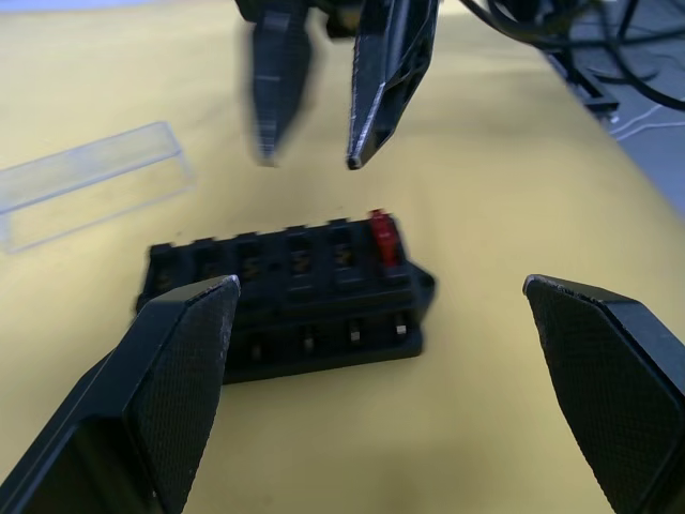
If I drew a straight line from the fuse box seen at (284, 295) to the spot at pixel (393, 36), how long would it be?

8.2 centimetres

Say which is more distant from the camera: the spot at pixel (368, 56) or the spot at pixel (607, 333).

the spot at pixel (368, 56)

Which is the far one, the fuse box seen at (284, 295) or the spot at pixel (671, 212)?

the spot at pixel (671, 212)

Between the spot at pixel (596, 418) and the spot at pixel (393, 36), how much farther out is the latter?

4.0 centimetres

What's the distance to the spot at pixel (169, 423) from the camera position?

6.5 centimetres

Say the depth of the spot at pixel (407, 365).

14.4 centimetres

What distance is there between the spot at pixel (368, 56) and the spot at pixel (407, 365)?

9.8 centimetres

